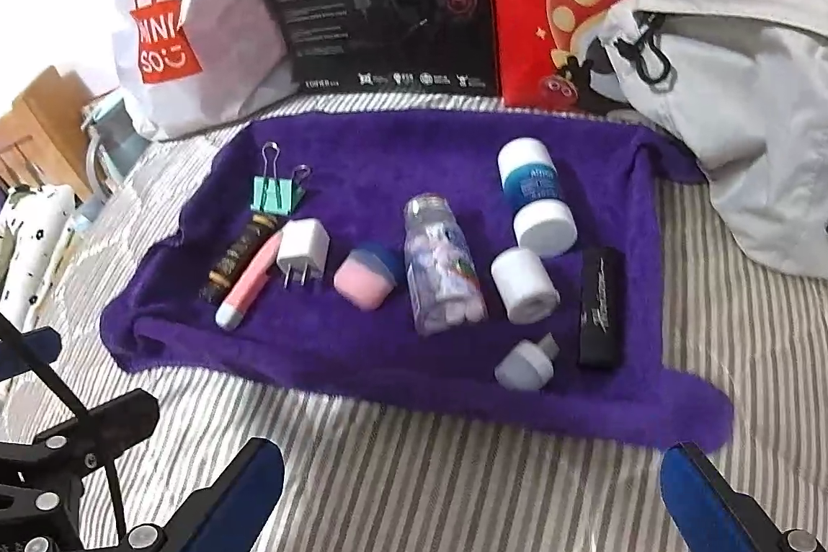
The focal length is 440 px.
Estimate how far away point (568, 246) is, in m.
0.261
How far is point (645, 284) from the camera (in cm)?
22.1
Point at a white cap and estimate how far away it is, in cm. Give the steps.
Position in the image: (526, 288)
Edge pixels: (511, 248), (539, 320)
Apparent size = sqrt((539 - 511)**2 + (320 - 248)**2) = 77 px
True size ~ 4.2 cm
Depth = focal length * true size / apparent size = 440 * 4.2 / 77 = 24.0 cm
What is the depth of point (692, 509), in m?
0.090
